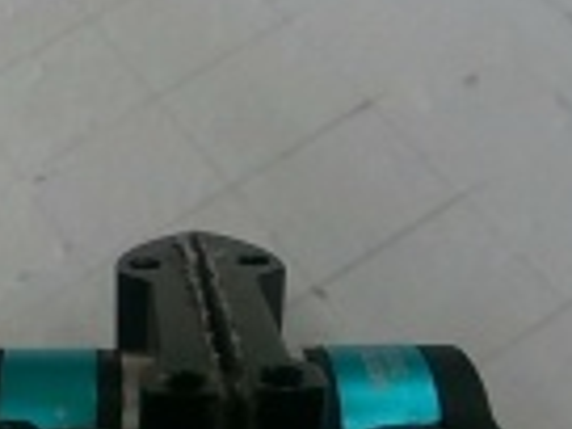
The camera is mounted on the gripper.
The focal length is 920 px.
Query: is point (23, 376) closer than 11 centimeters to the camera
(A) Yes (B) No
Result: A
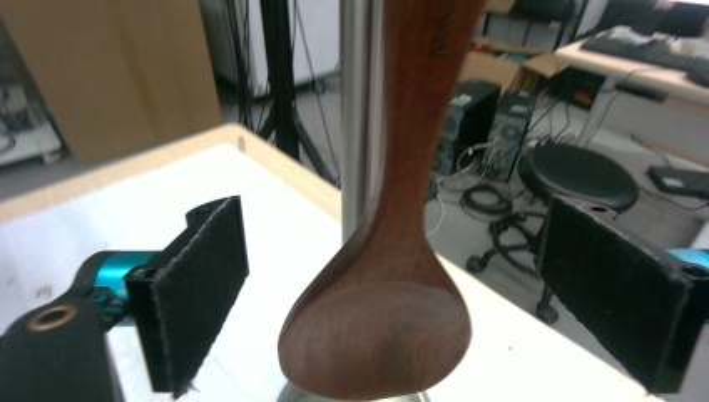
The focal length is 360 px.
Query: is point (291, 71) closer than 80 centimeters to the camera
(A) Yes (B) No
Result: B
